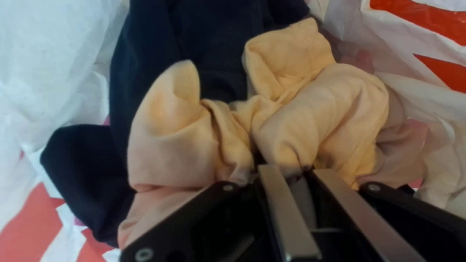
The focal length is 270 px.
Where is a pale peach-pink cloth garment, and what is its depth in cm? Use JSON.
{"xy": [311, 117], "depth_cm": 13.8}
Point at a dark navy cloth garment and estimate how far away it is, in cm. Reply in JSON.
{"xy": [199, 31], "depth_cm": 16.6}
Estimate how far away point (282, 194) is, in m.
0.10
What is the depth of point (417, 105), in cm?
17.6
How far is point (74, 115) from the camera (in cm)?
18.7
